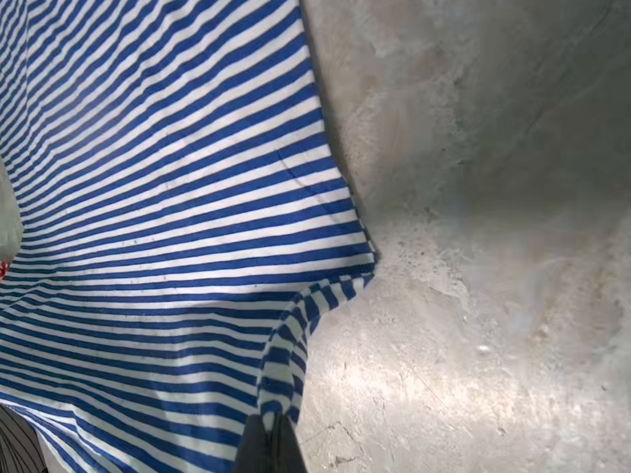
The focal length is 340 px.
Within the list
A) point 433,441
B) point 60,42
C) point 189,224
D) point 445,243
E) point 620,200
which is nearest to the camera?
point 620,200

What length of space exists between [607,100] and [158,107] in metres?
0.179

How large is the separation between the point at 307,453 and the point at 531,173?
17.0 centimetres

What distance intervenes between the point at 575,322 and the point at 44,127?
33.7 cm

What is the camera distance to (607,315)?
0.379 feet

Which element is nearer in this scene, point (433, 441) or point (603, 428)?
point (603, 428)

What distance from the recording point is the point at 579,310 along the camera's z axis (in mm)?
119

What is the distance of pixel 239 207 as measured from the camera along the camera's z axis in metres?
0.164

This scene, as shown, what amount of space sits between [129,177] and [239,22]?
0.113 metres

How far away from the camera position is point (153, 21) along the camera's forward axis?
0.530 ft

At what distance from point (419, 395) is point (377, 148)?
0.098 m

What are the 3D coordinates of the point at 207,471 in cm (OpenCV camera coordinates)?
(-2.3, 4.6, 6.8)

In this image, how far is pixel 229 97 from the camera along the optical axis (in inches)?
6.01

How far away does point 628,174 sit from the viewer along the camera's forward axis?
0.349 feet

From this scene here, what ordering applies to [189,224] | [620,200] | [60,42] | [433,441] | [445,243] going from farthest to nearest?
[60,42]
[189,224]
[433,441]
[445,243]
[620,200]

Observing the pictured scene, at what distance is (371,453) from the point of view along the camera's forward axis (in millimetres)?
171

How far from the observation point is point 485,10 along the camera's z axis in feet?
0.369

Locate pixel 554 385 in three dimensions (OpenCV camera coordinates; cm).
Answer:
(7.8, 4.7, 12.7)

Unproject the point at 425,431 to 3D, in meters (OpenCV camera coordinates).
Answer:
(0.046, 0.078, 0.154)

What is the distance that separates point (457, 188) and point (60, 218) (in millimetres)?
290

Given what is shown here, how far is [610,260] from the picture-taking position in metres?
0.112

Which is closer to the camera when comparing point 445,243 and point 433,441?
point 445,243

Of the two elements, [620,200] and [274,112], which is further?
[274,112]
